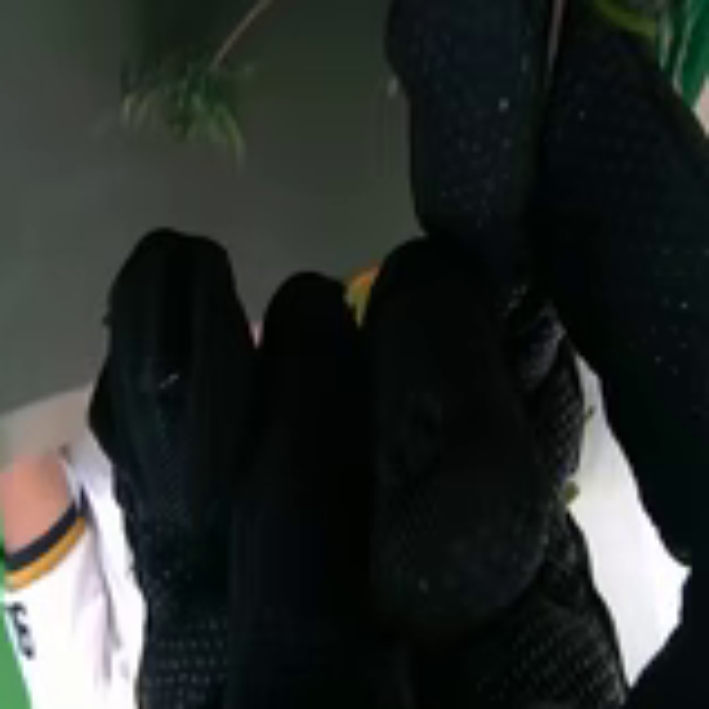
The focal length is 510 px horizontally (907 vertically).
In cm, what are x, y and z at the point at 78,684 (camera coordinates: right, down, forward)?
(-35.5, 23.9, 67.0)

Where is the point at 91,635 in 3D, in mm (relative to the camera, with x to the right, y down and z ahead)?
(-340, 204, 671)

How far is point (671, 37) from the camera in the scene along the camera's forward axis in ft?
0.60

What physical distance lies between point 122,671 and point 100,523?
0.12m

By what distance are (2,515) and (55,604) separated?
87 mm

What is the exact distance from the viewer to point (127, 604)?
2.305 feet

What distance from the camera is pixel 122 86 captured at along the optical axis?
122 mm

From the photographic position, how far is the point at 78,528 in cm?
65.7

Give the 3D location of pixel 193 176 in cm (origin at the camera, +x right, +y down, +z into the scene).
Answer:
(-5.2, -3.3, 16.4)

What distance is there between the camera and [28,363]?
234 mm

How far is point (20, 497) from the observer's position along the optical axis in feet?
2.05

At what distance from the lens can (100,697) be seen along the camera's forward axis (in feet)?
2.25

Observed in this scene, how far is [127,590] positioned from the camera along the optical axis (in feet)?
2.30

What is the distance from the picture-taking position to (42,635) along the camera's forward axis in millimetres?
649
